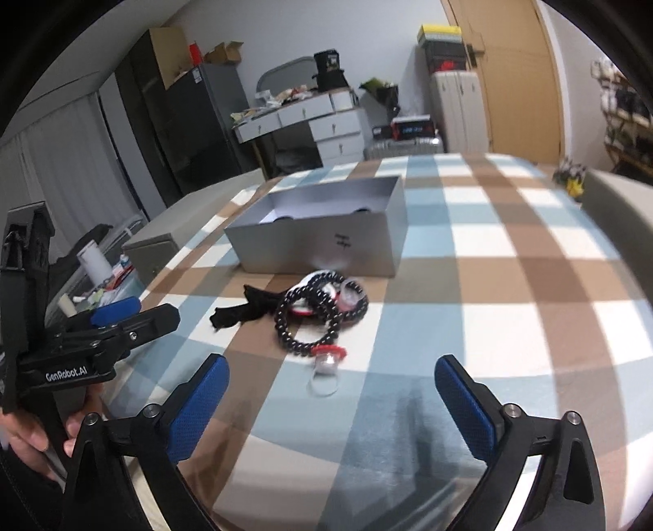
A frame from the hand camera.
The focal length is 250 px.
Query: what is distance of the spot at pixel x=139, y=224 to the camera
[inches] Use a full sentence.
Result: Looking through the camera, the spot at pixel x=139, y=224 is about 53.6 in away.
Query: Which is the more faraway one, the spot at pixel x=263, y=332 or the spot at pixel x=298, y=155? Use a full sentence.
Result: For the spot at pixel x=263, y=332 versus the spot at pixel x=298, y=155, the deeper object is the spot at pixel x=298, y=155.
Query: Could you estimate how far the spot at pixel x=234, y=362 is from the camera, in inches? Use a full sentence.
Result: From where the picture was taken, the spot at pixel x=234, y=362 is about 7.5 in away.
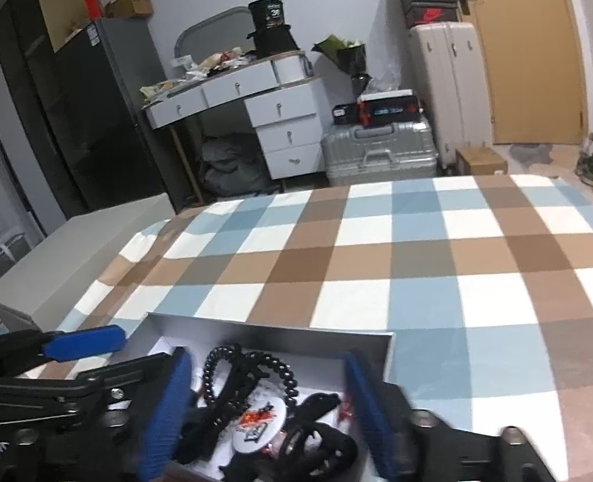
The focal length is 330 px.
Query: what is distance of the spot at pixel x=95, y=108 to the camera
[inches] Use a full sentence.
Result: Looking through the camera, the spot at pixel x=95, y=108 is about 65.1 in away.
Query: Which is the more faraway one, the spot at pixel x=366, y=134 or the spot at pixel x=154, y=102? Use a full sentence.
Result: For the spot at pixel x=366, y=134 versus the spot at pixel x=154, y=102, the deeper object is the spot at pixel x=154, y=102.
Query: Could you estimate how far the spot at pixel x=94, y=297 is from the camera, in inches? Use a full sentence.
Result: From where the picture was taken, the spot at pixel x=94, y=297 is about 15.8 in away.
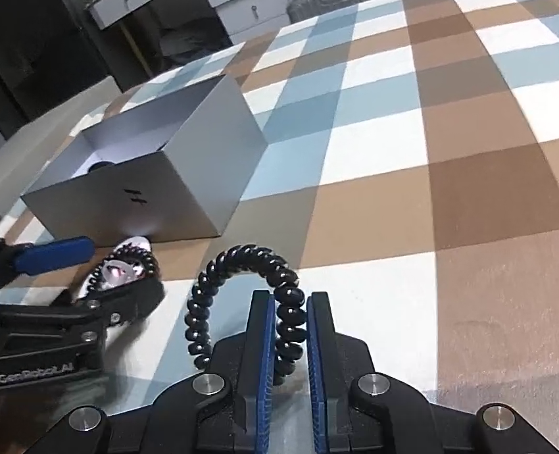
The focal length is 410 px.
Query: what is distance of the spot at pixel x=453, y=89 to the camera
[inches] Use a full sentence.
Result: Looking through the camera, the spot at pixel x=453, y=89 is about 9.8 in away.
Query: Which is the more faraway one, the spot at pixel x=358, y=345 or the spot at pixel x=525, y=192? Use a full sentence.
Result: For the spot at pixel x=358, y=345 versus the spot at pixel x=525, y=192, the deeper object is the spot at pixel x=525, y=192.
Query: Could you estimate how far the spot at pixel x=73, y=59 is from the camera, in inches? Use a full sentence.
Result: From where the picture was taken, the spot at pixel x=73, y=59 is about 72.6 in away.
